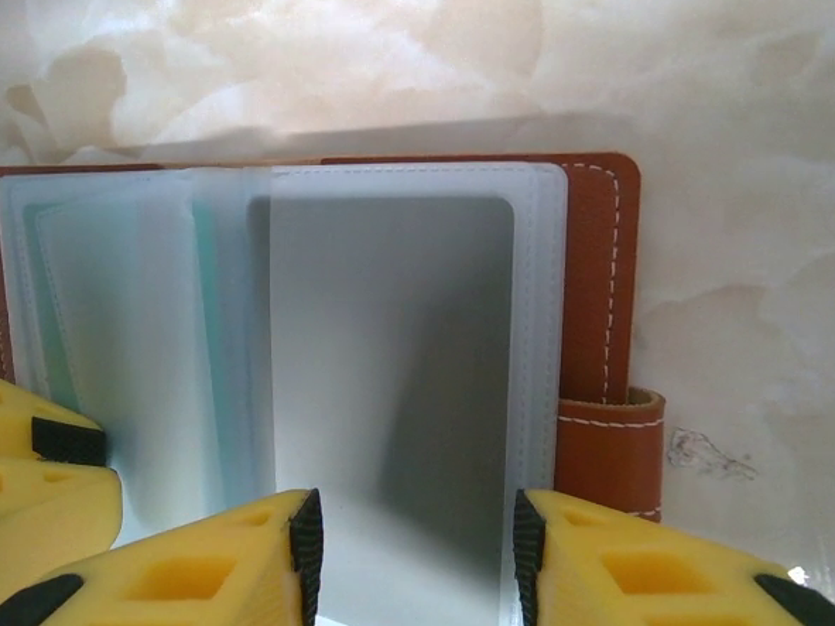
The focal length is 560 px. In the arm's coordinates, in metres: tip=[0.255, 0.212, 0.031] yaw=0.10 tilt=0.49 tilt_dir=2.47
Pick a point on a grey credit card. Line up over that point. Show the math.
Grey credit card: pixel (386, 358)
Where the gripper would land: (433, 498)
Gap right in the picture ≈ -0.008 m
Gap up in the picture ≈ 0.026 m
Picture right, in the arm's axes = (cos(yaw), sin(yaw)) = (cos(0.10), sin(0.10)) = (0.995, 0.100)
Picture up, in the arm's axes = (-sin(yaw), cos(yaw)) = (-0.100, 0.995)
Move = gap right × picture right + gap up × picture up = -0.008 × (0.995, 0.100) + 0.026 × (-0.100, 0.995) = (-0.011, 0.025) m
New position = tip + move = (0.255, 0.212) + (-0.011, 0.025) = (0.244, 0.237) m
Distance to move = √((-0.011)² + 0.025²) = 0.027 m
Lined up to begin with (within 0.02 m)? 0.027 ≥ 0.02, so no
